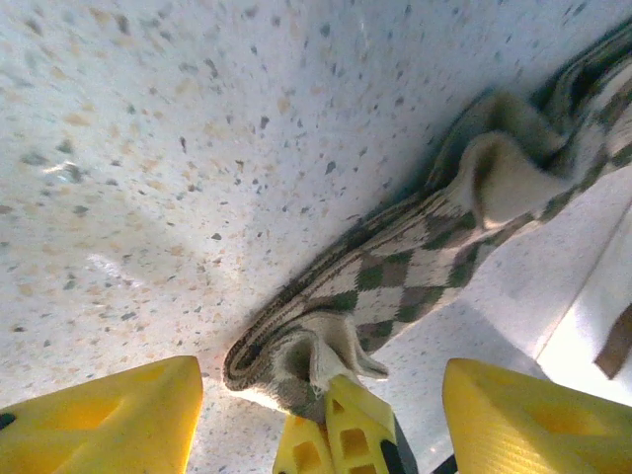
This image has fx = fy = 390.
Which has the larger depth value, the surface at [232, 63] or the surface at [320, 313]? The surface at [320, 313].
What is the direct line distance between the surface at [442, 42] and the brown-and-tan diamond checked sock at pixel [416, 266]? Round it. About 8 centimetres.
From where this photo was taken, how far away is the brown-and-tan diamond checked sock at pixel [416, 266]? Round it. About 16 centimetres.
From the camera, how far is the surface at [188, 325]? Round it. About 13 centimetres.
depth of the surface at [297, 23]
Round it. About 9 centimetres.
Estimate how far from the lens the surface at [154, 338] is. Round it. About 12 centimetres.
